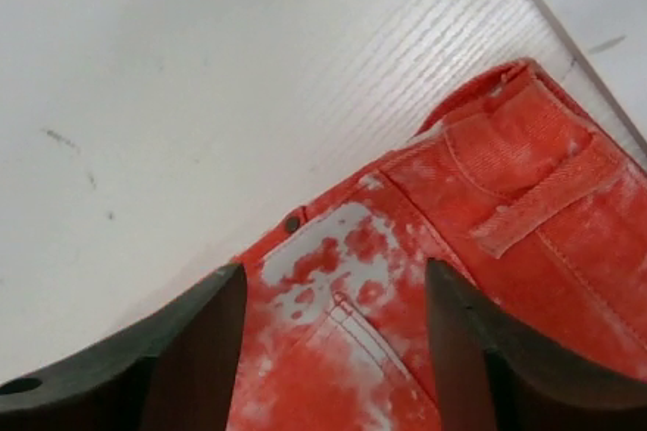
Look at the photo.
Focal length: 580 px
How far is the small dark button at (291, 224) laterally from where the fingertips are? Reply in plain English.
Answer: Roughly 2.0 centimetres to the left for the small dark button at (291, 224).
